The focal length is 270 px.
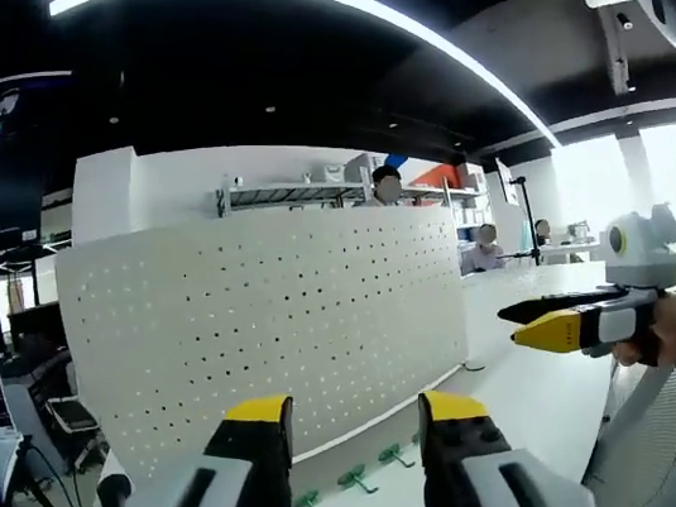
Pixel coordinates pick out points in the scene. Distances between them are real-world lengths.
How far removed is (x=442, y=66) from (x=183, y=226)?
10.220 ft

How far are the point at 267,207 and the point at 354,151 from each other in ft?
4.953

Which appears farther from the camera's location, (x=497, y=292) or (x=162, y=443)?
(x=497, y=292)

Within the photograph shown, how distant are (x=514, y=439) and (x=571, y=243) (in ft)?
12.912

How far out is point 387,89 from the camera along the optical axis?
8.513ft

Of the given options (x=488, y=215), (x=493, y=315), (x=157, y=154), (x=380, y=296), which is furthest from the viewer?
(x=488, y=215)

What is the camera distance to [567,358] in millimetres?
382

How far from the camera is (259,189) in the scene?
237.8 cm

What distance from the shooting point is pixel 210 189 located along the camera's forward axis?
2.558 metres

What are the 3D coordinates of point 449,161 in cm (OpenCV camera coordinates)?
(203.1, -174.2, 445.8)

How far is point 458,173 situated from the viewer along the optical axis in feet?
14.973

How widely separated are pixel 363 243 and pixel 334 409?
0.872ft

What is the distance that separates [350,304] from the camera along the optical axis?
39.9 centimetres

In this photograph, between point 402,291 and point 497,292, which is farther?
point 497,292

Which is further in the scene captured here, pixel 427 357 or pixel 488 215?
pixel 488 215

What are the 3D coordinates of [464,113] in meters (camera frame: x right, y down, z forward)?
(1.800, -2.088, 3.210)

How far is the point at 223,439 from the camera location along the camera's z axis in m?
0.065

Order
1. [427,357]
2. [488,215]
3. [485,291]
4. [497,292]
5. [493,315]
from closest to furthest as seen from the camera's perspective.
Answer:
[427,357] → [493,315] → [497,292] → [485,291] → [488,215]

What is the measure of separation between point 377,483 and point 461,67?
3.402m

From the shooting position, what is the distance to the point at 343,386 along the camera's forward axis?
37.7 centimetres

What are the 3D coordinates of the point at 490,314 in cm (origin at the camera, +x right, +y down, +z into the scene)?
(55.9, 21.6, 84.8)

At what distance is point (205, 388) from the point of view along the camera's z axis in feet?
0.907

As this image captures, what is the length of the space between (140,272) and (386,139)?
383.5cm
